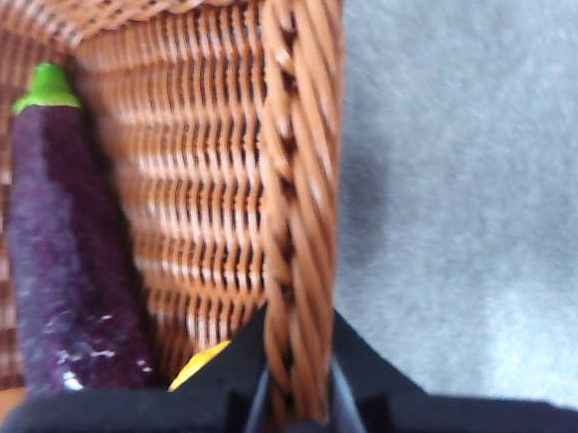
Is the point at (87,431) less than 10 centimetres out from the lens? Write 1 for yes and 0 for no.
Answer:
1
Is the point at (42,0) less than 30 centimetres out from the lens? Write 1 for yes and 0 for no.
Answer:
1
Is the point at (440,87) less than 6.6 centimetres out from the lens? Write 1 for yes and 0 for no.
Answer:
0
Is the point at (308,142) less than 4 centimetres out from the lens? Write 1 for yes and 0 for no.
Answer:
0
